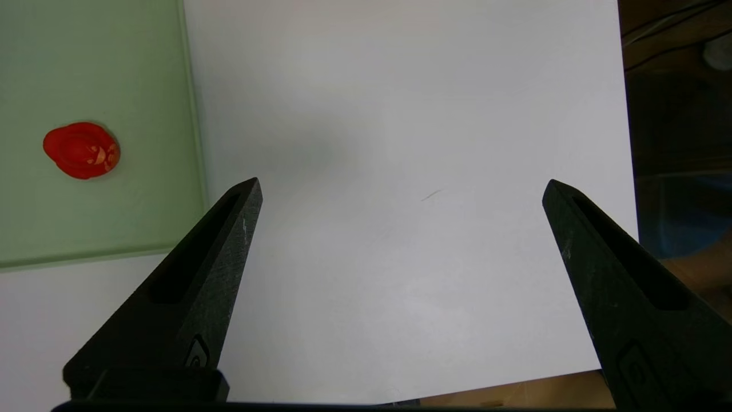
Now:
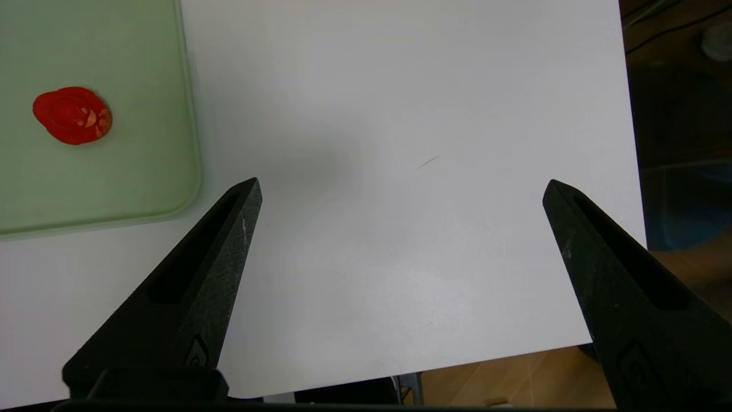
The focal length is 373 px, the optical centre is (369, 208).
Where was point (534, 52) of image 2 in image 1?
[536, 87]
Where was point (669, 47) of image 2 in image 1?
[671, 55]
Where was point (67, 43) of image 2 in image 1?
[76, 78]
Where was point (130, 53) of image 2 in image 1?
[137, 87]
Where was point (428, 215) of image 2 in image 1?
[430, 247]
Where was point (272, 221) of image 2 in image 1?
[277, 253]
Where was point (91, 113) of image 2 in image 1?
[101, 150]
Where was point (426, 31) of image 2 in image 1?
[430, 65]
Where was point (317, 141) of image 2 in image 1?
[321, 175]
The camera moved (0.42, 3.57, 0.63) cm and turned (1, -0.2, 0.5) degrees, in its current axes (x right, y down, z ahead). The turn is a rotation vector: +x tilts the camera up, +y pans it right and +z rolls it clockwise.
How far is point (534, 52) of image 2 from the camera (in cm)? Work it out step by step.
Match in image 1: (536, 87)
Lens distortion: small
Without the rotation = (536, 87) rotated by (-1, 0.2, -0.5) degrees = (536, 93)
Parallax in y = 93 − 52 = 41 px
Pixels from centre = 93 − 208 = -115 px
Depth = (focal length × move down − pixels from centre × move ahead) / parallax = (373 × 3.57 − (-115) × 0.63) / 41 = (1331.61 − (-72.45)) / 41 = 1404.06 / 41 = 34.2 cm
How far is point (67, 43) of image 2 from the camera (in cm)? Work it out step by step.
Match in image 1: (76, 78)
Lens distortion: small
Without the rotation = (76, 78) rotated by (-1, 0.2, -0.5) degrees = (79, 88)
Parallax in y = 88 − 43 = 45 px
Pixels from centre = 88 − 208 = -120 px
Depth = (focal length × move down − pixels from centre × move ahead) / parallax = (373 × 3.57 − (-120) × 0.63) / 45 = (1331.61 − (-75.6)) / 45 = 1407.21 / 45 = 31.3 cm
